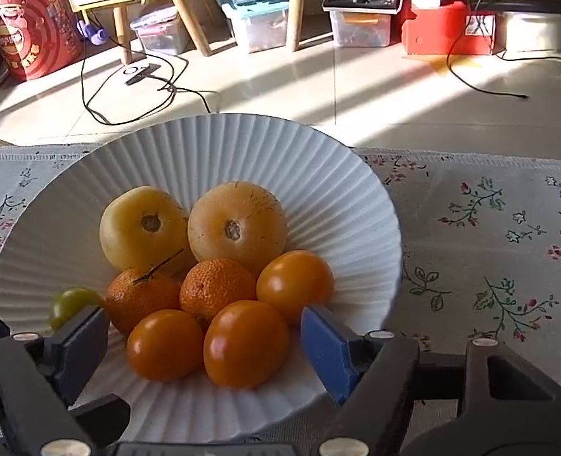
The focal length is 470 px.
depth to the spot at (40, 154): 34.0 cm
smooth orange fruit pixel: (246, 343)
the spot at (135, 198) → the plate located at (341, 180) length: 10.9 cm
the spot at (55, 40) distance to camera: 114.1 cm
